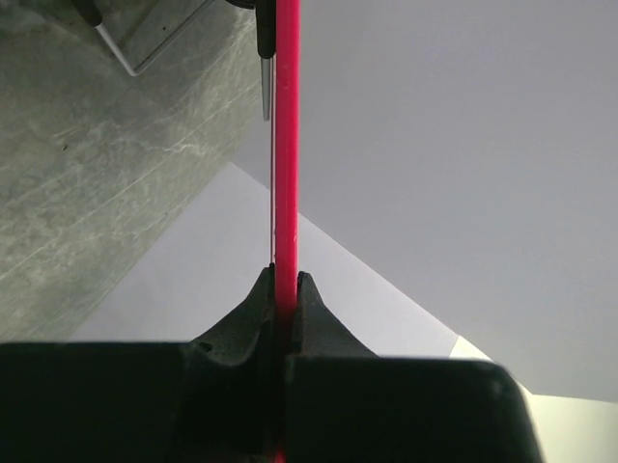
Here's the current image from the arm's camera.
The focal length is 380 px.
Where along the depth axis is the spot at pixel 98,93, counting from the camera? Tell me briefly.
=> About 0.289 m from the camera.
Is the spot at pixel 410,177 less than 0.49 m away from where the picture was taken? Write 1 for yes and 0 for no.
=> 0
Say which is more distant from the camera: the spot at pixel 51,30 or the spot at pixel 442,327. Answer in a sentence.
=> The spot at pixel 442,327 is further.
Which one is more distant from the lens: the spot at pixel 495,302 or the spot at pixel 229,325? Answer in a sentence.
=> The spot at pixel 495,302 sits farther back.
